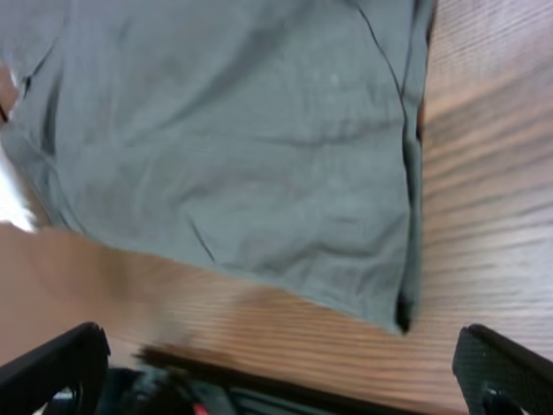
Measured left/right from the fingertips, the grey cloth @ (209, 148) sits 5.7 centimetres to the left.
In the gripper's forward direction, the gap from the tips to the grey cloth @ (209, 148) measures 21.0 centimetres.
